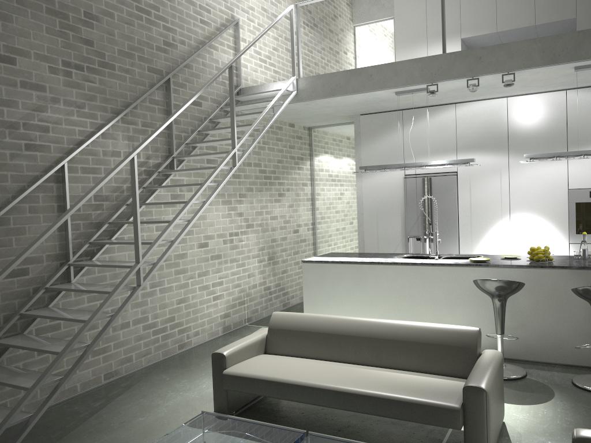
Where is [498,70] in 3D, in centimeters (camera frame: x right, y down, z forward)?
(218, -162, 550)

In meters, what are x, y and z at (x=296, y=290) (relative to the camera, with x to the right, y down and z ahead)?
(0.02, 1.14, 8.49)

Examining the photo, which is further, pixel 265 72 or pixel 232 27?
pixel 265 72

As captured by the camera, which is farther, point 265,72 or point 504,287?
point 265,72

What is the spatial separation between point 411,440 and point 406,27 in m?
8.00

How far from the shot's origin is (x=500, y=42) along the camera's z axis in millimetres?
9441

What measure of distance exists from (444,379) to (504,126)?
14.5 feet

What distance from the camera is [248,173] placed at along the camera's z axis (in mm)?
7278

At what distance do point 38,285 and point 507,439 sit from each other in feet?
12.8

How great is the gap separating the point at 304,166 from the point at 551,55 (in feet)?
14.4

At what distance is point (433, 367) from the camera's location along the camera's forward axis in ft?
12.6

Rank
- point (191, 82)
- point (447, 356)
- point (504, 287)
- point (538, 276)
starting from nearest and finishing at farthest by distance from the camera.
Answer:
1. point (447, 356)
2. point (504, 287)
3. point (538, 276)
4. point (191, 82)

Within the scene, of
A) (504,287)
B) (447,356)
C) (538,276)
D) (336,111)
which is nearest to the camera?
(447,356)

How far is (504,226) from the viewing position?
6.95m

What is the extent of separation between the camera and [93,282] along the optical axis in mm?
4902

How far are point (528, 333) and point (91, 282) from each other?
14.2ft

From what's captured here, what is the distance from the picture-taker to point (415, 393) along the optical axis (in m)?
3.35

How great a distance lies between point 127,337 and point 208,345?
1211 millimetres

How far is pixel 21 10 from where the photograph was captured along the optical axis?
4.30 m

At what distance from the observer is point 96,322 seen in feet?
16.1

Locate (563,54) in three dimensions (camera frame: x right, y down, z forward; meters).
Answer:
(2.72, -1.70, 5.20)

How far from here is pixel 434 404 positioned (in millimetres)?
3204

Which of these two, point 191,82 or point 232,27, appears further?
point 232,27
